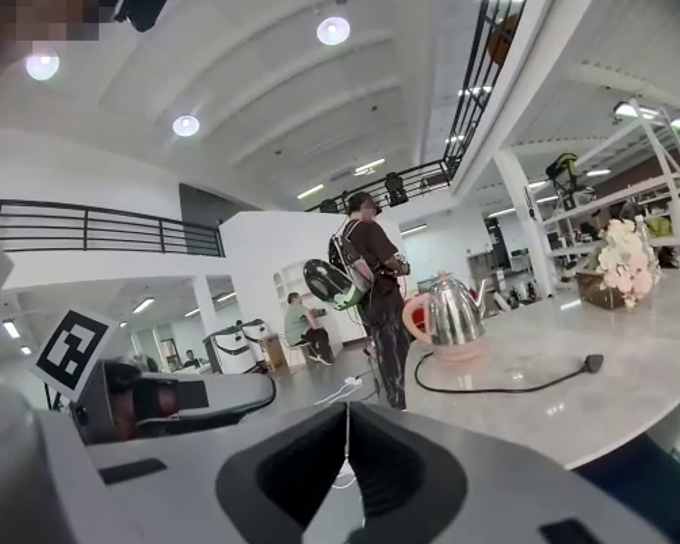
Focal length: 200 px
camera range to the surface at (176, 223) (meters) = 3.81
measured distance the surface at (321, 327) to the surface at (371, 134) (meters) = 6.07
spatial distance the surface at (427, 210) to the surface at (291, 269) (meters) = 3.43
